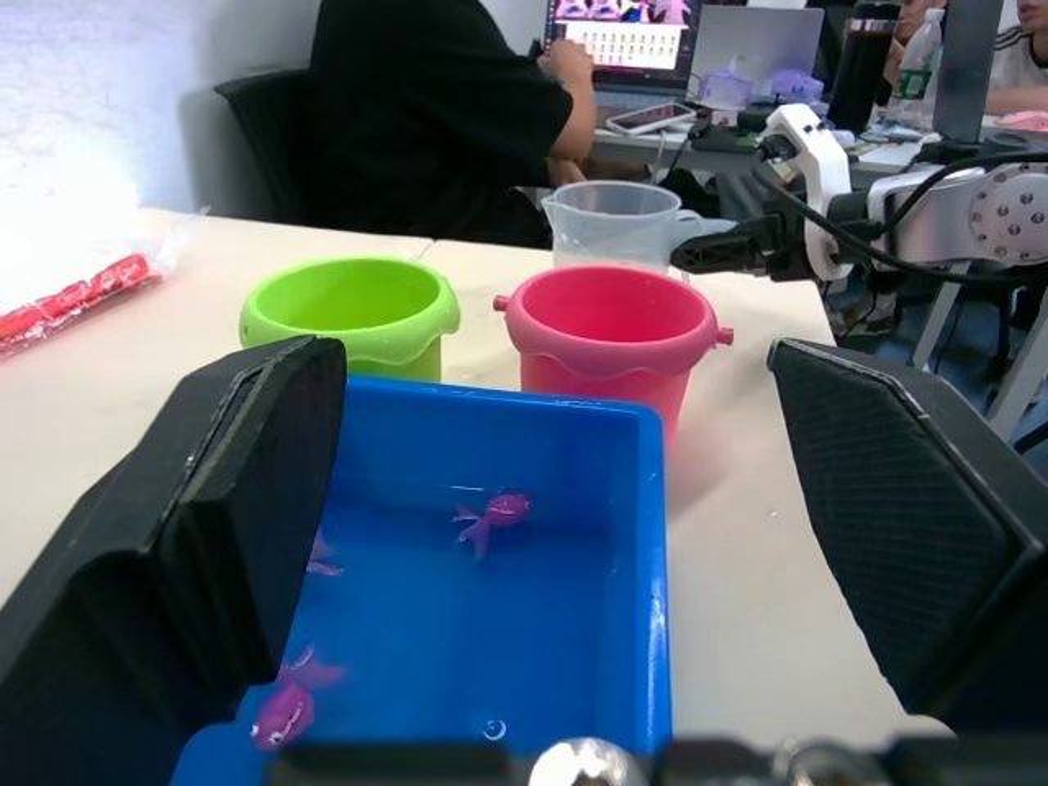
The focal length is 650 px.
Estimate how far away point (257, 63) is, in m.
0.930
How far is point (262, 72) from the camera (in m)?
0.934
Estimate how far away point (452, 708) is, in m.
0.238
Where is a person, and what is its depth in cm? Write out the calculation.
Position in the image: (451, 99)
Opposite edges: (305, 105), (594, 132)
Apparent size = sqrt((594 - 305)**2 + (132 - 105)**2) = 290 px
Actual size ~ 44.8 cm
Distance from the camera = focal length * actual size / apparent size = 650 * 44.8 / 290 = 100.4 cm
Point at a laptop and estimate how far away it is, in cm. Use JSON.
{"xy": [631, 38], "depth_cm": 127.5}
